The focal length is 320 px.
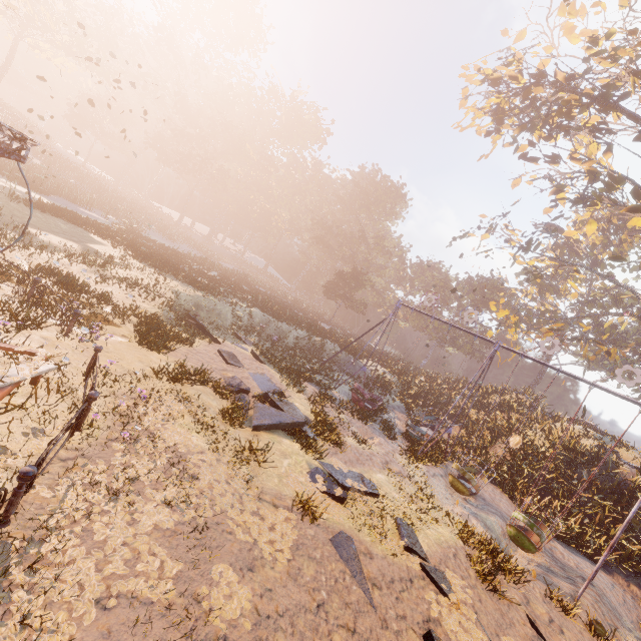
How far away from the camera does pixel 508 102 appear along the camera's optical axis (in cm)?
2200

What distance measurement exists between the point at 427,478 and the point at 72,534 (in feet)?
38.3

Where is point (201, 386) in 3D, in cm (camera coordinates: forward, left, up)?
(948, 351, -194)

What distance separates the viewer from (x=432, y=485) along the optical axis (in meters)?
12.2

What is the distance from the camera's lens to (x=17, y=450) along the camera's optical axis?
181 inches

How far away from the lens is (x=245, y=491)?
6.43 metres

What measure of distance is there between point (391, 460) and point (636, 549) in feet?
34.2

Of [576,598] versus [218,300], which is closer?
[576,598]

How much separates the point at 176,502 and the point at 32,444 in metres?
2.31

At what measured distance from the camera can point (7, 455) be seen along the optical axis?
4.46 meters

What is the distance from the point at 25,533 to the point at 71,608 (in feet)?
3.52

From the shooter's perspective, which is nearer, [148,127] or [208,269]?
[208,269]

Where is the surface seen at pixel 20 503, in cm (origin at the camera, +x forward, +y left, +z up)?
(396, 371, -226)

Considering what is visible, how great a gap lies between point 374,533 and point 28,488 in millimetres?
6628

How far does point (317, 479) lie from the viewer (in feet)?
27.1

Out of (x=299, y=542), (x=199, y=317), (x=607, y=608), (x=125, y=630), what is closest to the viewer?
(x=125, y=630)

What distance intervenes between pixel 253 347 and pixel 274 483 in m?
11.1

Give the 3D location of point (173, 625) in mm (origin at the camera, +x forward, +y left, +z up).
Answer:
(3559, 1629, -3386)

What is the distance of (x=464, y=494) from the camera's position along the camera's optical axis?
1250 centimetres

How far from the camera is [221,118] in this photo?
55.4 meters

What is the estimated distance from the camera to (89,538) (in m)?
3.97

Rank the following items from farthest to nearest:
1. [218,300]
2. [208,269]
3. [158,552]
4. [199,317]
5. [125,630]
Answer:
[208,269] → [218,300] → [199,317] → [158,552] → [125,630]

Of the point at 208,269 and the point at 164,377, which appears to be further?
the point at 208,269
